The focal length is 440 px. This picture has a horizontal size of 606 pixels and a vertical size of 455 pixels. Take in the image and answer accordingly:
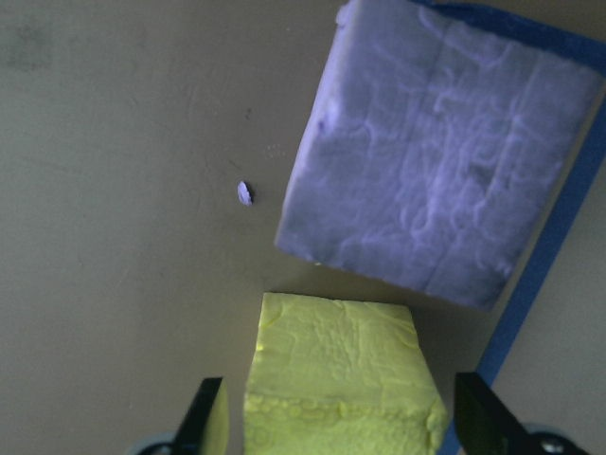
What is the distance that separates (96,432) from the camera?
198mm

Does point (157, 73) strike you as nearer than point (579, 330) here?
Yes

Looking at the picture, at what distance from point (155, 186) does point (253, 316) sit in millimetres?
64

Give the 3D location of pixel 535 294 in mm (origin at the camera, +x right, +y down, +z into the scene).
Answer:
(92, 27, 177)

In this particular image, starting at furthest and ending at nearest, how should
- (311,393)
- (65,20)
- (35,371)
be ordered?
1. (35,371)
2. (65,20)
3. (311,393)

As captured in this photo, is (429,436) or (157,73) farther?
(157,73)

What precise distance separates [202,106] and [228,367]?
10.8 cm

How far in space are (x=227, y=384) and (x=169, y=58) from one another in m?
0.13

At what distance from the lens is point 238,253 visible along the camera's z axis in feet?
0.56

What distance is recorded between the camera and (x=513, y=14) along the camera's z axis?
0.14 metres

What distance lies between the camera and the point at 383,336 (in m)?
0.16

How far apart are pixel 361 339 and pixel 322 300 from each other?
0.03 m

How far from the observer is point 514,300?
0.18m

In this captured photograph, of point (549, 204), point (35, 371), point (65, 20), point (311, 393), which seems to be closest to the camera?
point (311, 393)

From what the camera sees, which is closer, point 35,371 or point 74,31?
point 74,31

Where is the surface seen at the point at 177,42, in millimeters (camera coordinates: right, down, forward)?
(-43, -62, 147)

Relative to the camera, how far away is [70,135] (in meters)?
0.16

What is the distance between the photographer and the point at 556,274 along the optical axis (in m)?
0.17

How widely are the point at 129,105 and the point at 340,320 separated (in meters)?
0.11

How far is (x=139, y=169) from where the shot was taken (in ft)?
0.53

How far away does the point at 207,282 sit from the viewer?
0.17 meters

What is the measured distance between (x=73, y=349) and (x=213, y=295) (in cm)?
6.6

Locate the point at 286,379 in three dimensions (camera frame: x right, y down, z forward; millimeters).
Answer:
(-6, 45, 128)
